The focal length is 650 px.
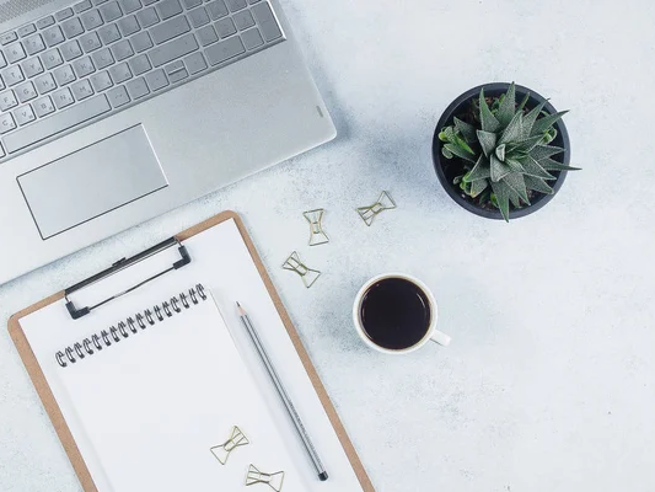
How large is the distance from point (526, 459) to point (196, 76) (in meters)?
0.61

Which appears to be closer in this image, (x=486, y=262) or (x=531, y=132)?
(x=531, y=132)

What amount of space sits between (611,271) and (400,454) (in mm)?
342

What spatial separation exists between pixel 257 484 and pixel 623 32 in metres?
0.71

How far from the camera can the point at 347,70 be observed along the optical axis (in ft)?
2.67

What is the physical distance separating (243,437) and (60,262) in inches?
12.0

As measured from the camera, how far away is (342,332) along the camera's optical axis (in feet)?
2.61

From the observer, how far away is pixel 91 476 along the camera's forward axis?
76cm

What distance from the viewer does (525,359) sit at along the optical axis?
0.80 metres

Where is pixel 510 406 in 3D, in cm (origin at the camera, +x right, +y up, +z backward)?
(22, -19, -80)

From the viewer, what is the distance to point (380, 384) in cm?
79

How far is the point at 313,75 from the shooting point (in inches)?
32.1

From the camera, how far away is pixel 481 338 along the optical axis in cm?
80

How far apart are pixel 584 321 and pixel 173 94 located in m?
0.57

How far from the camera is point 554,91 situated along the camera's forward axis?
820 mm

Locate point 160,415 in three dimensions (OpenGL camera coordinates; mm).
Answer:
(-197, -199, -764)

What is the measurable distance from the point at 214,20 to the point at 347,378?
1.49 ft

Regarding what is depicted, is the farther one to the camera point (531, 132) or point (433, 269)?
point (433, 269)

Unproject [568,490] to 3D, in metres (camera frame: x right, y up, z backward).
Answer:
(0.29, -0.30, -0.80)

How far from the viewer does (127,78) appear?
76cm
